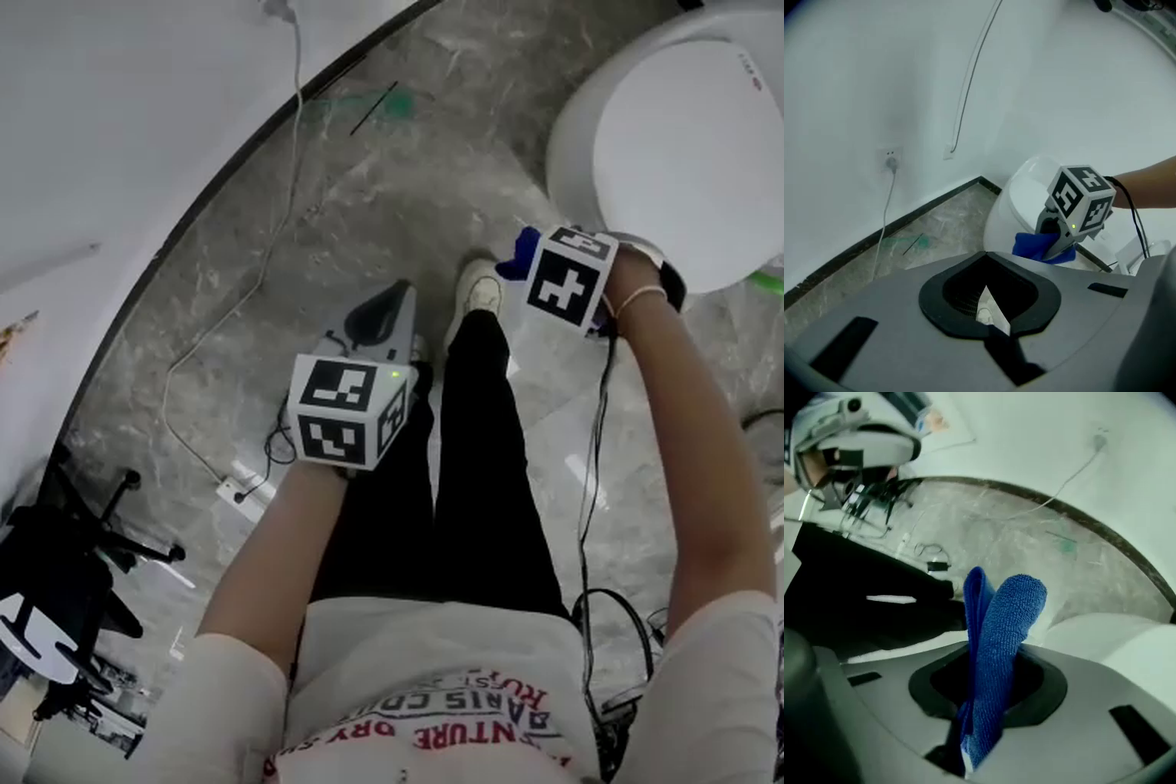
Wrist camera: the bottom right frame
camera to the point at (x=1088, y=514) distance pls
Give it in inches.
13 in.
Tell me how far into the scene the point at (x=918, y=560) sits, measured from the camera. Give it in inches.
33 in.
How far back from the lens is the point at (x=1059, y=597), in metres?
0.44 m.
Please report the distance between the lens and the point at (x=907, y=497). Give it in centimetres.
112 cm.
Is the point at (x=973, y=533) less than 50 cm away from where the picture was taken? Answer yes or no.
No.
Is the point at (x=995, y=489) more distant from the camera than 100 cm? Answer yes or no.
No.
